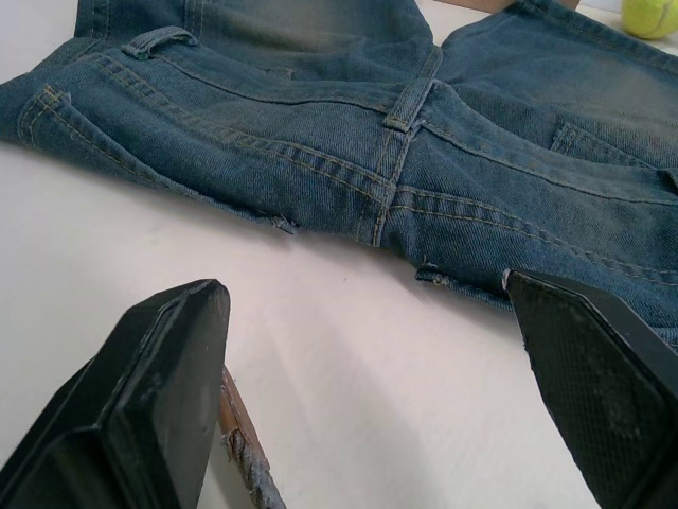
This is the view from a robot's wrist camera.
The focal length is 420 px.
**I want to know how far point column 509, row 135 is from the camera. Report lengths in m. A rough figure will do. Reply in plain English.**
I'd estimate 0.24 metres.

**What's the depth of point column 541, row 238 in this frame? Report lengths in m. A rough figure will do. Reply in plain English.**
Estimated at 0.18 metres.

**What's the distance between point column 158, row 105 and point column 142, row 49? Report lengths in m. A rough figure will do. Reply in plain English.**
Just about 0.05 metres.

**Do you think point column 158, row 105 or point column 424, row 297 is closer to the camera? Reply in plain English.**
Point column 424, row 297, I think.

**How far off is point column 340, row 58 from whoever took this picture? Report lengths in m. A rough figure will do. Reply in plain English.**
Around 0.31 metres.

